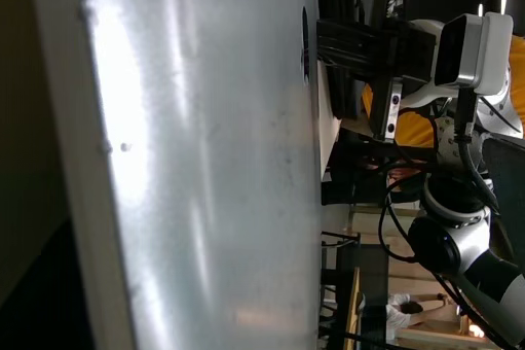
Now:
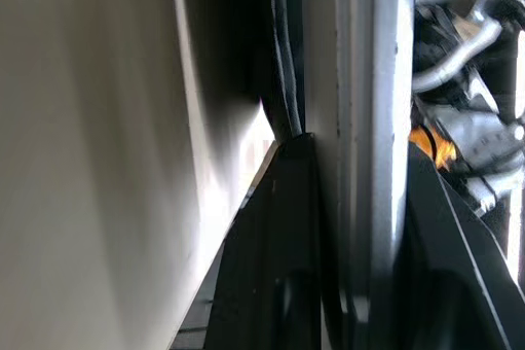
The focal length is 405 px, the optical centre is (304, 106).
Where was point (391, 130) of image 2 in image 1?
moved
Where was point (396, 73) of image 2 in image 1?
moved
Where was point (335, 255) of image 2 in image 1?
on the gripper
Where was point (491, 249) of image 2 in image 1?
on the gripper
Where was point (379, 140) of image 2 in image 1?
moved
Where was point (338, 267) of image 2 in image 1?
on the gripper
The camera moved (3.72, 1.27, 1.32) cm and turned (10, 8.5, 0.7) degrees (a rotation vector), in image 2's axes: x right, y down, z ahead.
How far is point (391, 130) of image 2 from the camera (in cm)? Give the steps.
Same point in image 1: it moved, so can't triangulate
Estimated depth ~ 5.6 cm
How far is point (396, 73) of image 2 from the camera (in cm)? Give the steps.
Same point in image 1: it moved, so can't triangulate
Estimated depth ~ 5.6 cm
